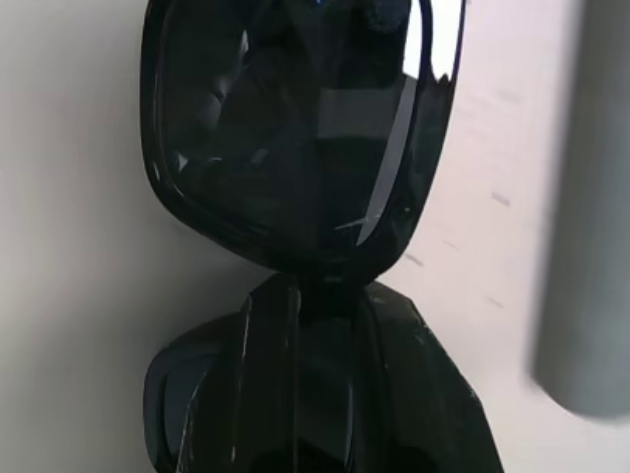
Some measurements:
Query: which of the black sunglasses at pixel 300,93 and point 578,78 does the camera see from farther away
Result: point 578,78
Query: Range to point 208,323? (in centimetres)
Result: 13.7 centimetres
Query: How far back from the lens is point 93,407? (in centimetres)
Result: 13.5 centimetres
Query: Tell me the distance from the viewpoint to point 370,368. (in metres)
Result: 0.099 metres
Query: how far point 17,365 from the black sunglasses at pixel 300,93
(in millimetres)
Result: 81 millimetres
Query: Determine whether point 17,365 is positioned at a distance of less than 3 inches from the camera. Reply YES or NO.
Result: NO
